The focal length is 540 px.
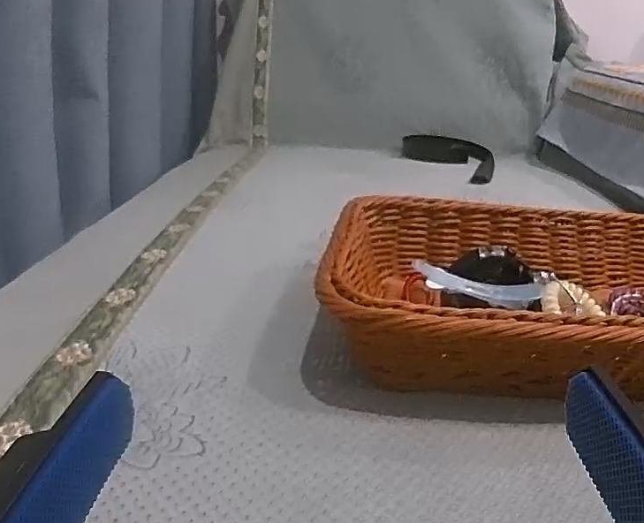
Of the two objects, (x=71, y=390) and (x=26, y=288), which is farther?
(x=26, y=288)

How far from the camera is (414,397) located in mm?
281

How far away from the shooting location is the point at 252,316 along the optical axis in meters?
0.37

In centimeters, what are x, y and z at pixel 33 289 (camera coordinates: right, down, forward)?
(-25.0, 2.7, 42.3)

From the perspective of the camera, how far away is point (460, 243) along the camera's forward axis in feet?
1.32

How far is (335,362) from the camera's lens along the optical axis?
1.032 feet

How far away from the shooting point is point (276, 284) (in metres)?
0.42

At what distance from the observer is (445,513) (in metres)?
0.20

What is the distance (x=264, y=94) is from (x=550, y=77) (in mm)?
662

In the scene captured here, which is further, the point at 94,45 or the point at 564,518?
the point at 94,45

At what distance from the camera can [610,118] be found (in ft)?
2.85

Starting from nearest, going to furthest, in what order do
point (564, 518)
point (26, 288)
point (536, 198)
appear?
point (564, 518), point (26, 288), point (536, 198)

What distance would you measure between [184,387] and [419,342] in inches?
5.13

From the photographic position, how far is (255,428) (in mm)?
258

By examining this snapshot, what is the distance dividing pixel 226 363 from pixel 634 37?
1.49m

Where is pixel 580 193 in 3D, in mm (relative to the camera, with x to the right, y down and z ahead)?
(427, -107, 821)

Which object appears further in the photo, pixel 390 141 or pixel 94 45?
pixel 390 141

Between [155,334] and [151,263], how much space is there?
0.13 m

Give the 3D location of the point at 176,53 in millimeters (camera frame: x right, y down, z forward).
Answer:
(-315, -437, 1070)

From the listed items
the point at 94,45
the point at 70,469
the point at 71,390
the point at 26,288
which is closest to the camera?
the point at 70,469

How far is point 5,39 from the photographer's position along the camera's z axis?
19.89 inches

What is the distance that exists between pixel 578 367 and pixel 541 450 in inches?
1.90

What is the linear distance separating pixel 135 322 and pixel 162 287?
0.06 metres
